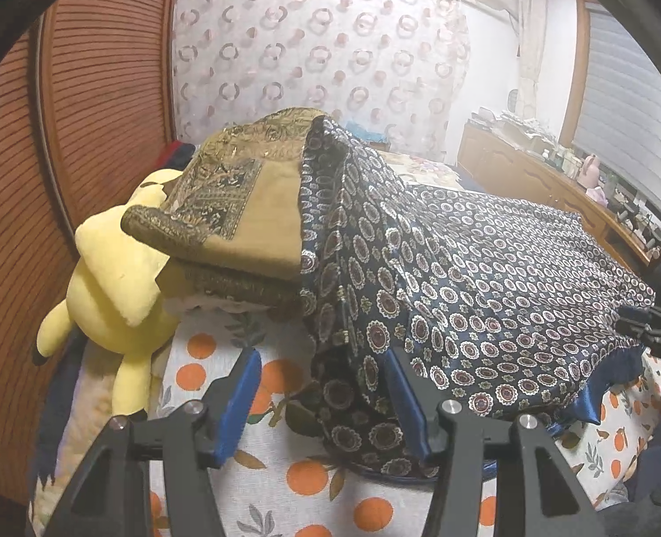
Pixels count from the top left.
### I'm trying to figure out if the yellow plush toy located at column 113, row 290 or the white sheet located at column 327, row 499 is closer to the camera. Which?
The white sheet.

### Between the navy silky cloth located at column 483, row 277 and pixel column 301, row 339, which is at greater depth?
The navy silky cloth located at column 483, row 277.

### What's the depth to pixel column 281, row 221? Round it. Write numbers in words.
Nineteen centimetres.

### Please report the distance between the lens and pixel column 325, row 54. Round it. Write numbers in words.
One hundred fifty-three centimetres.

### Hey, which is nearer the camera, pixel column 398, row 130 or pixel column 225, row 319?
Pixel column 225, row 319.

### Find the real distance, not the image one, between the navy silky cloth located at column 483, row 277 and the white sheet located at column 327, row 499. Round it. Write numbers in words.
Twenty-three centimetres.

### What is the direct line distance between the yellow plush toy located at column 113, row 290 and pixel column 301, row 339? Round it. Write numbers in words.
Twenty-nine centimetres.

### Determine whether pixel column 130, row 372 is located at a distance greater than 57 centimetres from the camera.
Nope.

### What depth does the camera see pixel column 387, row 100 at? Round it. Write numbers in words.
One hundred eighty centimetres.

